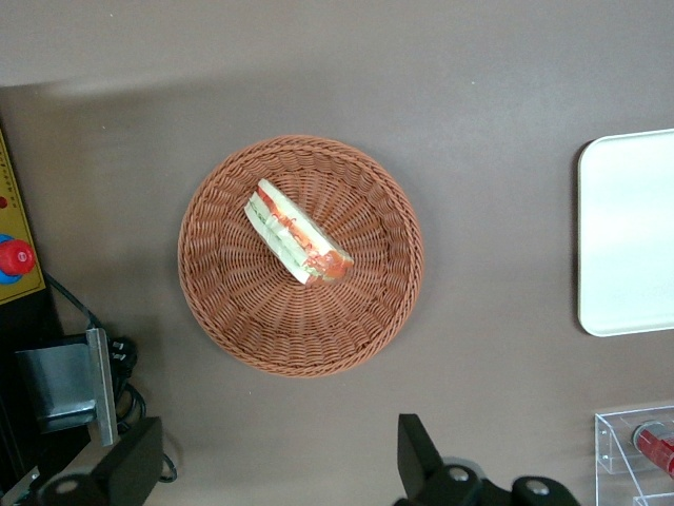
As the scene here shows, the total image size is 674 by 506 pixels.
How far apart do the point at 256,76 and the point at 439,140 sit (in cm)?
24.0

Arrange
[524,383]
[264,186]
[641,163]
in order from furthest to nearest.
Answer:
[524,383] → [641,163] → [264,186]

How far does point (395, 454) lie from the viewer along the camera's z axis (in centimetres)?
59.7

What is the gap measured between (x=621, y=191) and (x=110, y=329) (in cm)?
70.5

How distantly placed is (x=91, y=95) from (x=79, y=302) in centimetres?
26.8

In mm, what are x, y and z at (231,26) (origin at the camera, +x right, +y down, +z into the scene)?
(-130, -277, 487)

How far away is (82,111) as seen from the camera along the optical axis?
0.504m

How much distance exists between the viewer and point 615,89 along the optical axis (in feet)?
1.644

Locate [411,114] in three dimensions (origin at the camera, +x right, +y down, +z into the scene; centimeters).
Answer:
(8.9, -17.9, 50.7)

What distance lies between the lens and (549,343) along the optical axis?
565mm

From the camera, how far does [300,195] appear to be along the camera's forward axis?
50.7 cm

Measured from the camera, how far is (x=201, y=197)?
18.40 inches

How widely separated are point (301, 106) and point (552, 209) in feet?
1.140

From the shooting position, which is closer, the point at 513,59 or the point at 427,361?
the point at 513,59

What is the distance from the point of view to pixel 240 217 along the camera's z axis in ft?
1.690

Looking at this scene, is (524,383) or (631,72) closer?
(631,72)

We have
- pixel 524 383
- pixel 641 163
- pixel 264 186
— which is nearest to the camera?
pixel 264 186

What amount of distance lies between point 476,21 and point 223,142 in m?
0.340

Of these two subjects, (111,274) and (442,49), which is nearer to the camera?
(442,49)

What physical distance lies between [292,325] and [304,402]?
0.399 ft

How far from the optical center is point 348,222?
1.686 feet

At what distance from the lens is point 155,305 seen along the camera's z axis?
1.812ft

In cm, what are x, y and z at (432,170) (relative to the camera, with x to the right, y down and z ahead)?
(11.8, -11.2, 52.0)
